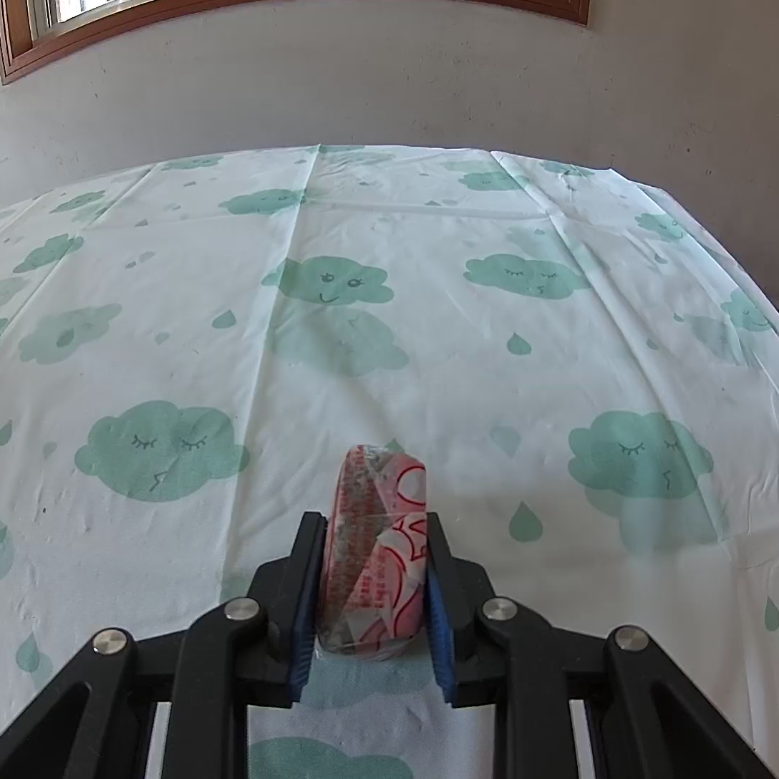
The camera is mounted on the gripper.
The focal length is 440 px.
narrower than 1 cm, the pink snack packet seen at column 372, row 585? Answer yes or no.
No.
